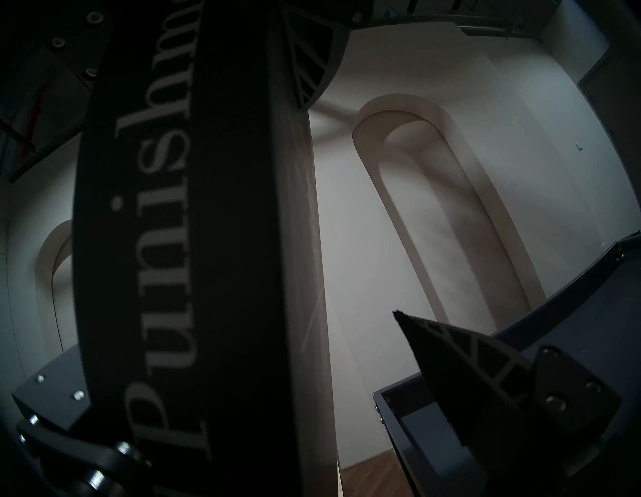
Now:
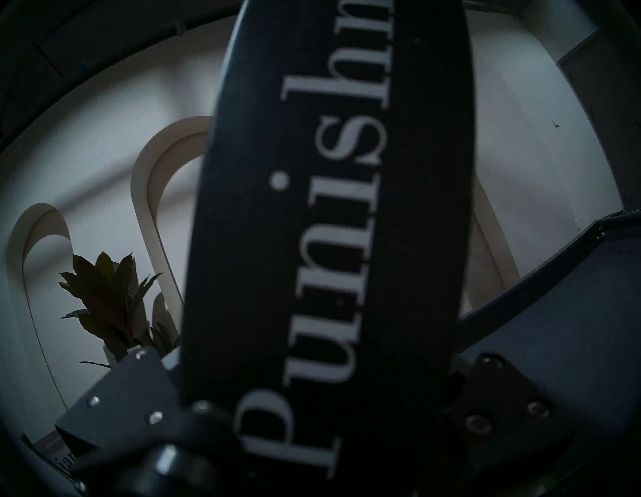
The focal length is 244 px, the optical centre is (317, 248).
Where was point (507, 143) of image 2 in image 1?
[530, 168]
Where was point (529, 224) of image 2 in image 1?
[556, 249]
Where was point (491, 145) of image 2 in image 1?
[514, 170]
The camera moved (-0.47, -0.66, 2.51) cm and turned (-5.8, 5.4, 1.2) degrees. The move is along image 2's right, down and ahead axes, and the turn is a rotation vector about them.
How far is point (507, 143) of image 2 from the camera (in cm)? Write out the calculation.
In image 1: (530, 168)
Lens distortion: too large to triangulate
Depth ≈ 159.8 cm
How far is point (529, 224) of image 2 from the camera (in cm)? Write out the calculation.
In image 1: (556, 249)
Lens distortion: too large to triangulate
Depth ≈ 153.8 cm
